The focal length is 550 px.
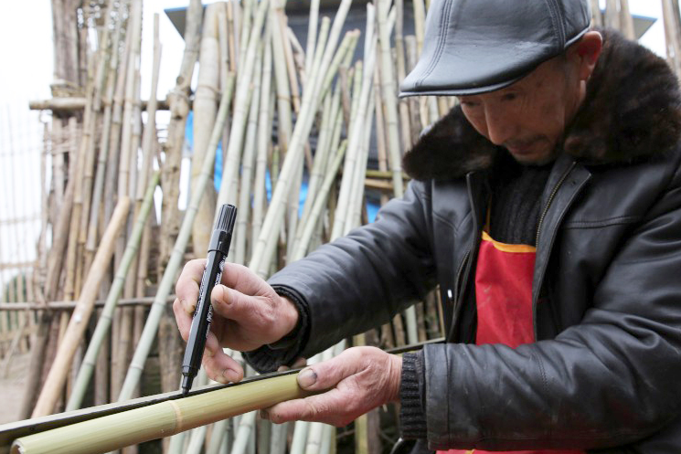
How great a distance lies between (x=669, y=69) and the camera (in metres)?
1.12

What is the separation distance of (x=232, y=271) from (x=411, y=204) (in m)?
0.59

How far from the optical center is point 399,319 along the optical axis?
2665 mm

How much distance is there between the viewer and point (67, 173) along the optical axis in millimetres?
3222

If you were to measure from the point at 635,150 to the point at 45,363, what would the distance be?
2912 mm

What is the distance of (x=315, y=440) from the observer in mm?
1965

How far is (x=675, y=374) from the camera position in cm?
92

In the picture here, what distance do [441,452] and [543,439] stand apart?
42 centimetres

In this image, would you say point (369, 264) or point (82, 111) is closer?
point (369, 264)

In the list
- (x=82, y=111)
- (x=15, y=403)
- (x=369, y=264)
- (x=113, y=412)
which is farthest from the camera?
(x=15, y=403)

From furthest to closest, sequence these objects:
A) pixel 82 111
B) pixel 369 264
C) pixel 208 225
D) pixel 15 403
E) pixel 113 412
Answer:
pixel 15 403
pixel 82 111
pixel 208 225
pixel 369 264
pixel 113 412

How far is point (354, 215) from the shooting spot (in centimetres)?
255

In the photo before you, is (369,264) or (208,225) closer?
(369,264)

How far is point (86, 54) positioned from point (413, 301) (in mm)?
2976

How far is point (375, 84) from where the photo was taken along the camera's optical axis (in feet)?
9.59

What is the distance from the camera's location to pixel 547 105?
3.63 feet

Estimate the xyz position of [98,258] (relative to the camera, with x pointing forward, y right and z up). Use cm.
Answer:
(274, -116, -15)

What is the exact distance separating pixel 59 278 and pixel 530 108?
2660 millimetres

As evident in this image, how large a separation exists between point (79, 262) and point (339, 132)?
149 cm

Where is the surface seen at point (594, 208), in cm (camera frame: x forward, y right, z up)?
(107, 51, 4)

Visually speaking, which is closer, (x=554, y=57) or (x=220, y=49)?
(x=554, y=57)

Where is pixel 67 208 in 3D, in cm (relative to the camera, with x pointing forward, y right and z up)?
(306, -145, 10)

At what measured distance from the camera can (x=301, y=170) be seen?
2656 millimetres
